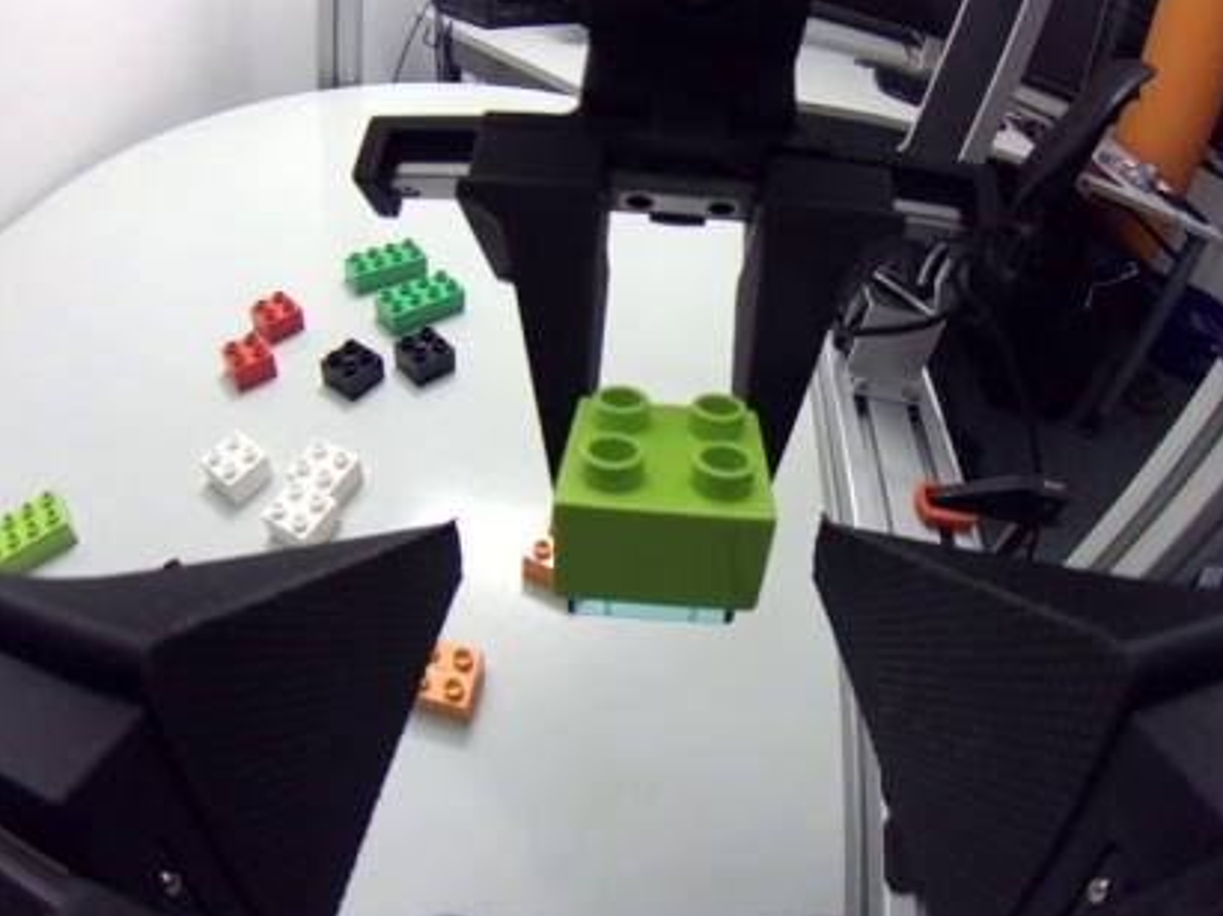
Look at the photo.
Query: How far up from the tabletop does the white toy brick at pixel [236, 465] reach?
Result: 2.2 cm
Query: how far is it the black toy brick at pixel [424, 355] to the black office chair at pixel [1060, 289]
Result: 167.8 cm
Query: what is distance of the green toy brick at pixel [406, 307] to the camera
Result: 47.0 cm
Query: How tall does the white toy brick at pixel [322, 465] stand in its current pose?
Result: 2.3 cm
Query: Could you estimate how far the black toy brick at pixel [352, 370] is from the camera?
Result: 41.0 cm
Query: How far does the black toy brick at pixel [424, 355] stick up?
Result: 2.1 cm
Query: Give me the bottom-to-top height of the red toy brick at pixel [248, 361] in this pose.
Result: 2.2 cm
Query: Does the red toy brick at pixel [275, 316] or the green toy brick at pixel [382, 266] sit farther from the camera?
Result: the green toy brick
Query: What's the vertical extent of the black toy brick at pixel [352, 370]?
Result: 2.1 cm
